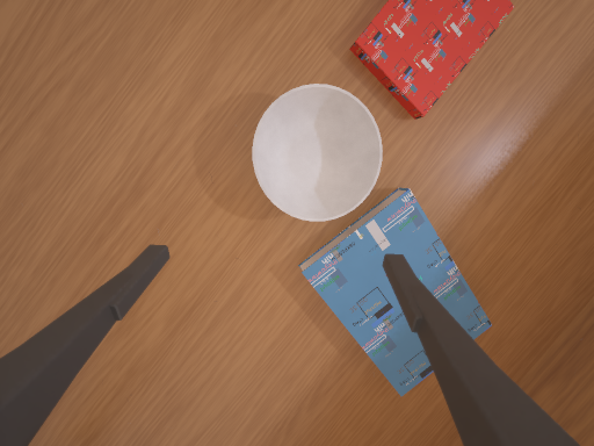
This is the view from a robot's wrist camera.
### For this image, determine the depth of the book near (370,292). [meters] Reply in plain English.
Estimated at 0.348 m.

### How far is the box near (426,45) from me, looking through this camera in meters? Reply in plain English.
The camera is 0.309 m from the box near (426,45).

### Tell me the distance from the viewpoint to the bowl near (317,152). [meters] Reply in plain English.
0.327 m from the camera.

### Of the spot at (62,253) and the spot at (511,236), which has the smaller depth? Reply in plain English.
The spot at (62,253) is nearer the lens.

### If I'm looking through this camera, how far away is the spot at (384,159) in meters? Reply in plain English.
Roughly 0.347 m from the viewpoint.

### Could you work out the distance between the book near (370,292) and the bowl near (317,152) in meters? Reply in plain English.
Estimated: 0.192 m.

### Where along the depth axis is the spot at (531,277), counting from the camera in meters? Reply in plain English.
Its depth is about 0.419 m.

### What's the camera's distance to the spot at (447,431) in meters? Reply in plain English.
Roughly 0.450 m from the viewpoint.

